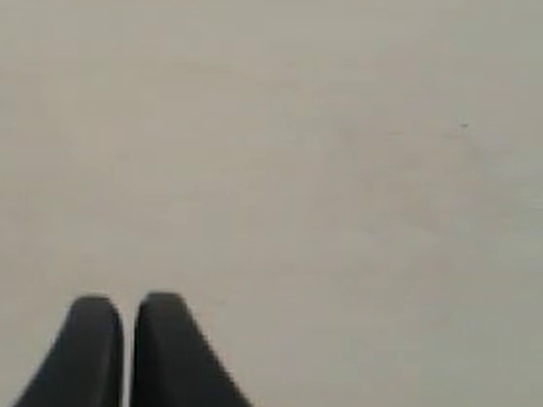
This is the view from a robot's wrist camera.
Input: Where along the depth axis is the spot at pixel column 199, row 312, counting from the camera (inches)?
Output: 14.0 in
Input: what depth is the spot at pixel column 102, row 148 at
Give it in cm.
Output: 41.7 cm
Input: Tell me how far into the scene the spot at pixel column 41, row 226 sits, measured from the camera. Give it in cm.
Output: 37.7 cm
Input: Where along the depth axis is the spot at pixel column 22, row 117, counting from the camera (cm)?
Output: 42.7 cm
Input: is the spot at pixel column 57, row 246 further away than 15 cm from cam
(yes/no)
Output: Yes
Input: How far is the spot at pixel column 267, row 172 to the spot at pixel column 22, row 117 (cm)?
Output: 11.5 cm
